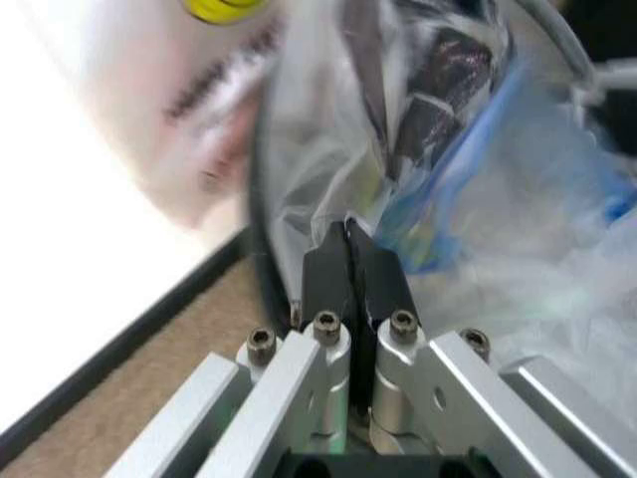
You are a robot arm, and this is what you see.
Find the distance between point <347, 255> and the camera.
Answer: approximately 0.121 m
